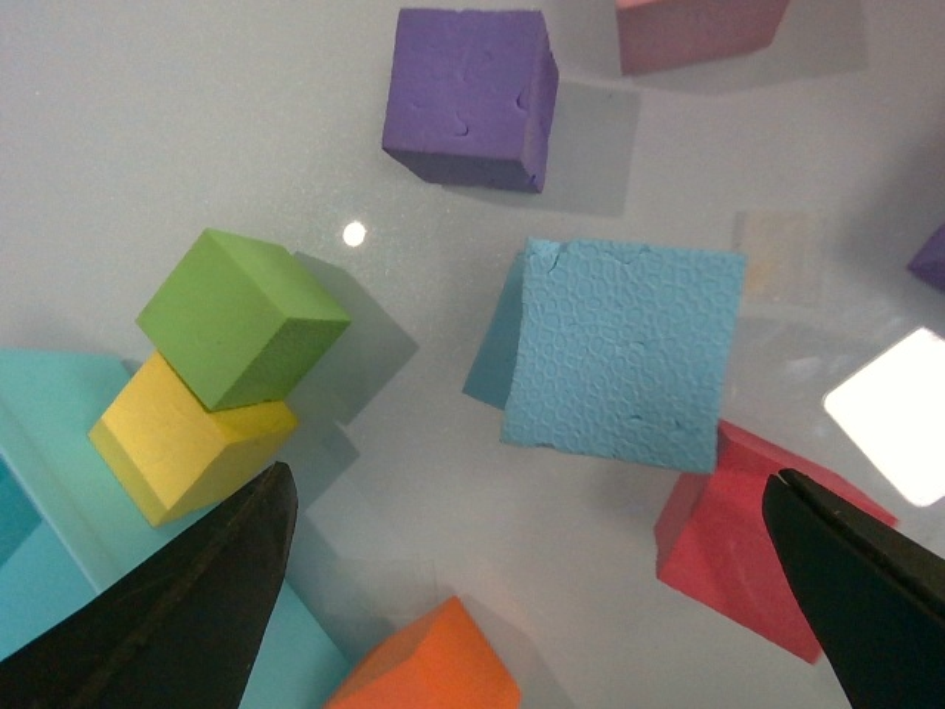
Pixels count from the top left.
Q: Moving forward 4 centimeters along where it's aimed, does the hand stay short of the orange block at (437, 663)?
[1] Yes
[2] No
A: 1
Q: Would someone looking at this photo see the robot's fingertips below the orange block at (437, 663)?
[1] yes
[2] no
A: 2
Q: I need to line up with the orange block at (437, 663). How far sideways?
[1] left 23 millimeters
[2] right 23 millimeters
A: 1
